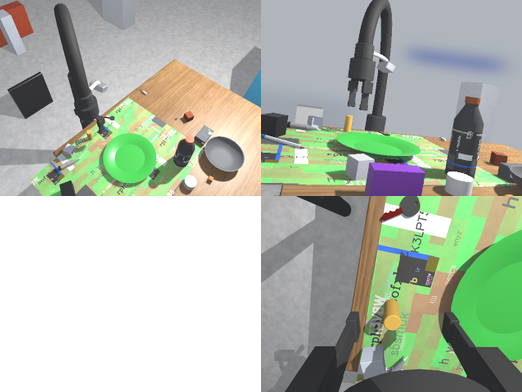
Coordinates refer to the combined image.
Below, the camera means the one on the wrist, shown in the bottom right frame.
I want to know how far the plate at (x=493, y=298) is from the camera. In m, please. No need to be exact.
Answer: Roughly 0.23 m.
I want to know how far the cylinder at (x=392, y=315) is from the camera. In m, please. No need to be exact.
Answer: Roughly 0.18 m.
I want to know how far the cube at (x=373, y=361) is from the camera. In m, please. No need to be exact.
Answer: Roughly 0.23 m.
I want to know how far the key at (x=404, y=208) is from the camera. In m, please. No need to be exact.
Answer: Roughly 0.18 m.
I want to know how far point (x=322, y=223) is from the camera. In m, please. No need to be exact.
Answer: Roughly 1.03 m.
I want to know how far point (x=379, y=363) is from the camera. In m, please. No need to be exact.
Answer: Roughly 0.23 m.
